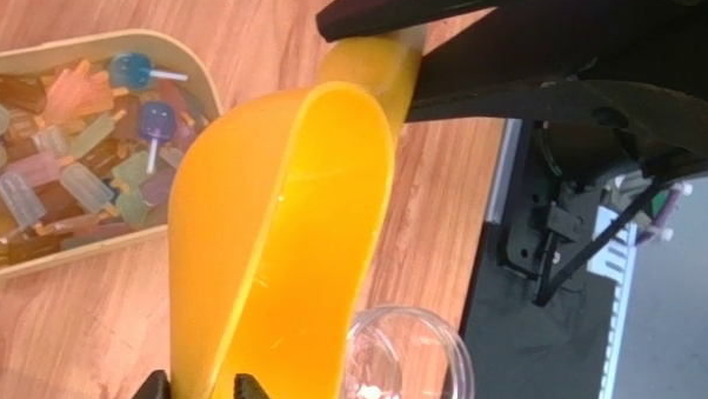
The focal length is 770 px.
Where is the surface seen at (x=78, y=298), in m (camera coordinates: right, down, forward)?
(-0.144, 0.050, 0.379)

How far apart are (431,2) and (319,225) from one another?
0.062 meters

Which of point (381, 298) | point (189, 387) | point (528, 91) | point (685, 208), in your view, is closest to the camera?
point (189, 387)

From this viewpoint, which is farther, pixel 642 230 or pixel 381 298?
pixel 642 230

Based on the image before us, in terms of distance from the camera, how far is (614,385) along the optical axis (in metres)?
0.558

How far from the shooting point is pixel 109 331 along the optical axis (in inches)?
15.11

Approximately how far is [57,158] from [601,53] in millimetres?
267

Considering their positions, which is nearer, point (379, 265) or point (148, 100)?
point (148, 100)

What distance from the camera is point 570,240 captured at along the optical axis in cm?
55.7

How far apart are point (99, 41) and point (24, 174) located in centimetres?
7.6

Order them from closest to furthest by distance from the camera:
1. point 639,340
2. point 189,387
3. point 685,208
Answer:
point 189,387, point 639,340, point 685,208

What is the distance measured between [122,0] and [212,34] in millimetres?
56

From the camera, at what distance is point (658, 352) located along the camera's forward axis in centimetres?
58.7

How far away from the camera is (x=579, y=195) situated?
569 mm

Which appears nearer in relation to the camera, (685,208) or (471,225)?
(471,225)

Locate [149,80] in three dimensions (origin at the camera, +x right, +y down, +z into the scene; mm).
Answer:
(-109, -63, 402)

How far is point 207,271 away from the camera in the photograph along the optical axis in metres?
0.142

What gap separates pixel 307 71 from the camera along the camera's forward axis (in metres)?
0.487

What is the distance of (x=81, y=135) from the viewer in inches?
14.94

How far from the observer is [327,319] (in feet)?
0.645

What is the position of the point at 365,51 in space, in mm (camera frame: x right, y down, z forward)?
(2, -41, 226)

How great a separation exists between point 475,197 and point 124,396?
272 mm

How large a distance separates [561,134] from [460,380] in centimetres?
19.5
